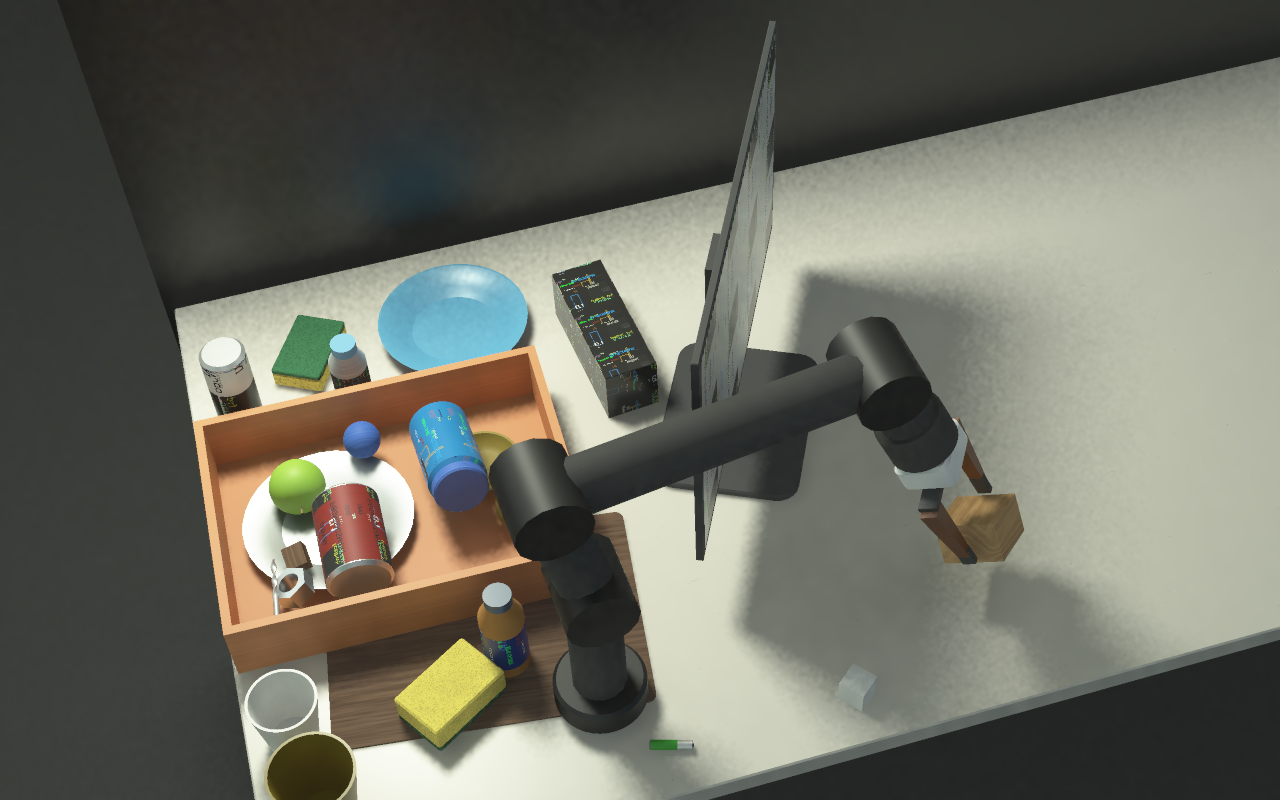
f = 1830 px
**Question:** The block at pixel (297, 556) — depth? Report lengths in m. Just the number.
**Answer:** 2.0

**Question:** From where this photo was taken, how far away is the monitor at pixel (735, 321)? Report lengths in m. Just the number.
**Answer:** 2.0

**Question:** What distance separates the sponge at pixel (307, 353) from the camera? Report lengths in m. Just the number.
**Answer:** 2.2

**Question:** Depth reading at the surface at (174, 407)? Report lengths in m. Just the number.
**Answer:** 3.2

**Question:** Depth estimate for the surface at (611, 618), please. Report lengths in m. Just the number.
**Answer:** 1.7

